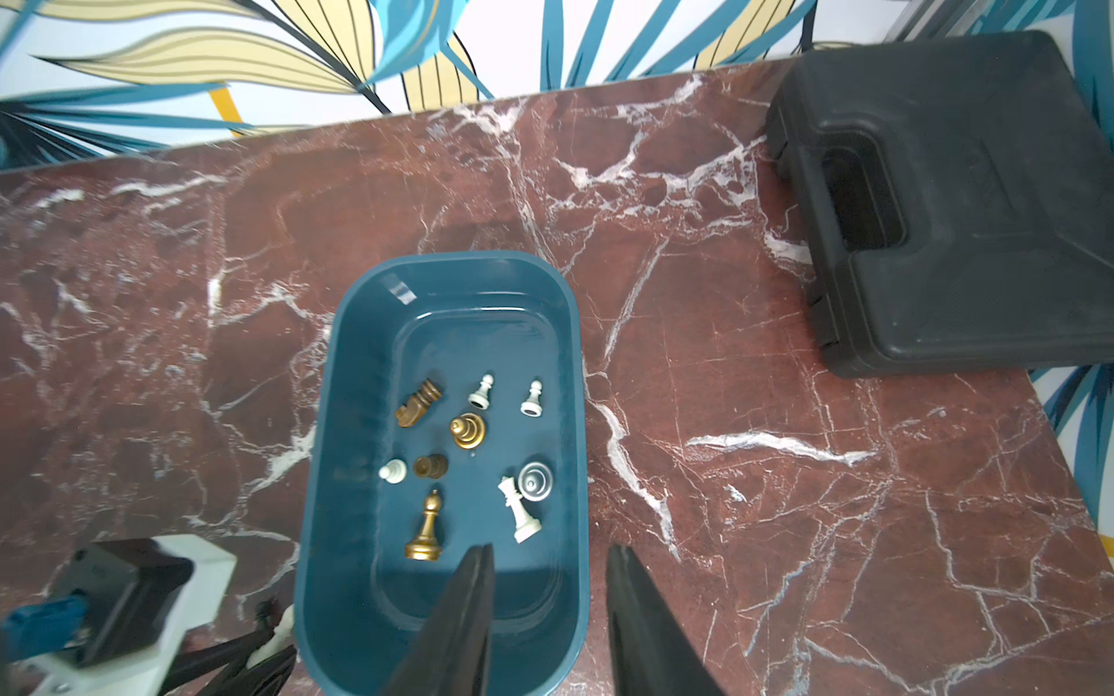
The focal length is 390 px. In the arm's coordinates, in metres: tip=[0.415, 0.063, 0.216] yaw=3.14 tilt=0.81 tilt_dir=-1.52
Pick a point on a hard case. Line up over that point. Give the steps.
Hard case: at (965, 240)
Spot straight below the gripper: (565, 519)
Offset right in the picture ≈ 0.259 m
Offset up in the picture ≈ 0.158 m
Picture right, in the arm's axes = (cos(yaw), sin(yaw)) = (cos(3.14), sin(3.14)) = (-1.000, 0.002)
Picture up, in the arm's axes = (-sin(yaw), cos(yaw)) = (-0.002, -1.000)
Move = offset right * picture right + offset up * picture up = 0.259 * (-1.000, 0.002) + 0.158 * (-0.002, -1.000) = (-0.259, -0.157) m
Target = tip + move = (0.415, 0.063) + (-0.259, -0.157) = (0.156, -0.094) m
Distance to move = sqrt((-0.259)^2 + (-0.157)^2) = 0.303 m
Lined up before the move (within 0.02 m)? 0.303 >= 0.02, so no
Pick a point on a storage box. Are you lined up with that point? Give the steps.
Storage box: at (336, 373)
Spot straight below the gripper: (565, 519)
Offset right in the picture ≈ -0.149 m
Offset up in the picture ≈ 0.085 m
Picture right, in the arm's axes = (cos(yaw), sin(yaw)) = (cos(3.14), sin(3.14)) = (-1.000, 0.002)
Picture up, in the arm's axes = (-sin(yaw), cos(yaw)) = (-0.002, -1.000)
Move = offset right * picture right + offset up * picture up = -0.149 * (-1.000, 0.002) + 0.085 * (-0.002, -1.000) = (0.149, -0.085) m
Target = tip + move = (0.415, 0.063) + (0.149, -0.085) = (0.564, -0.022) m
Distance to move = sqrt(0.149^2 + (-0.085)^2) = 0.172 m
Lined up (within 0.02 m)? 0.172 >= 0.02, so no
